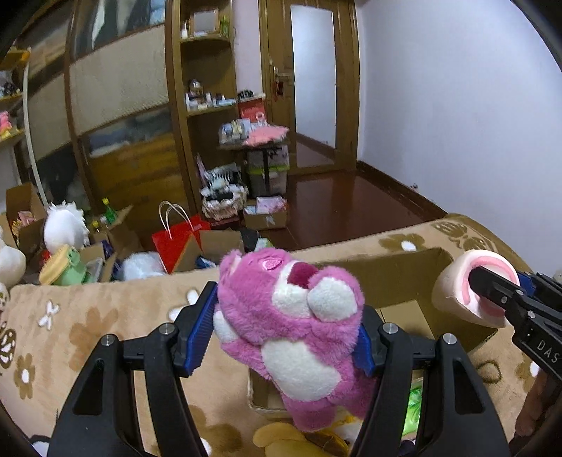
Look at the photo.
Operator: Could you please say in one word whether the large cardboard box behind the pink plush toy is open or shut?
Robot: Open
Operator: whats closer to the camera the open brown cardboard box at <393, 278> or point <337, 404>
Tell me briefly.
Robot: I'd say point <337, 404>.
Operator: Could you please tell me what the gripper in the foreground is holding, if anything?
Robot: It is holding a pink plush toy with pale pink patches.
Operator: what is distance of point <229, 274> to the camera
Measure in centimeters. Tell me briefly.
Robot: Close to 9.2 cm.
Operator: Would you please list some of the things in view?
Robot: Plush toys, cardboard boxes, red bag, patterned cloth, shelves, door
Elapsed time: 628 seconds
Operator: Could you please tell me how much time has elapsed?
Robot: 628 seconds
